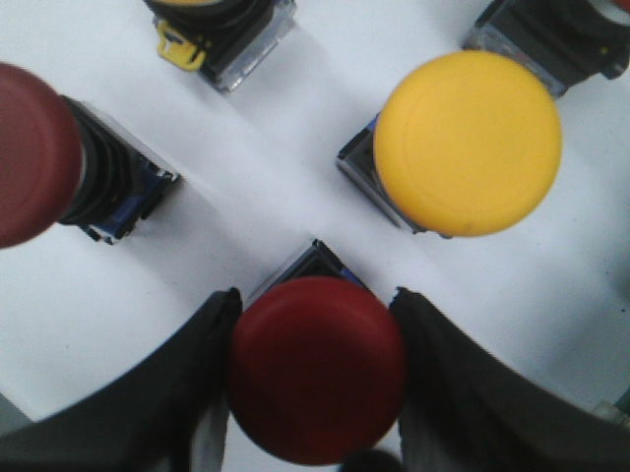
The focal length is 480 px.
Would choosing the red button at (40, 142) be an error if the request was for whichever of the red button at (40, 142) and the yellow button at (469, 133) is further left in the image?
no
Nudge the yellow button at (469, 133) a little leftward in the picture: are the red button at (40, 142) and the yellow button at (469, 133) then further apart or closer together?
closer together
